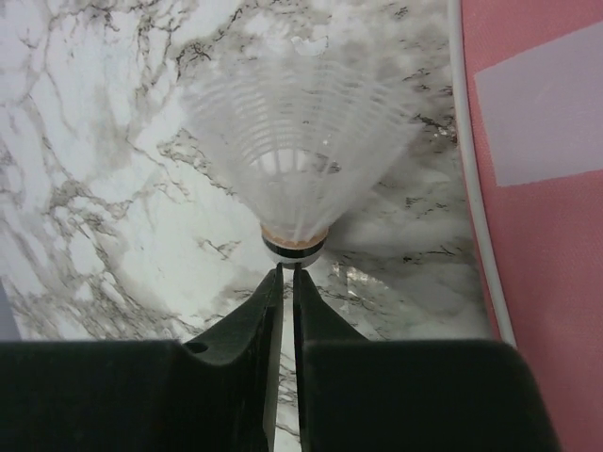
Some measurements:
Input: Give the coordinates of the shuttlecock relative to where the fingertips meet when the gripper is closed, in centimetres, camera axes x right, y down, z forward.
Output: (0.6, -5.8, -0.3)
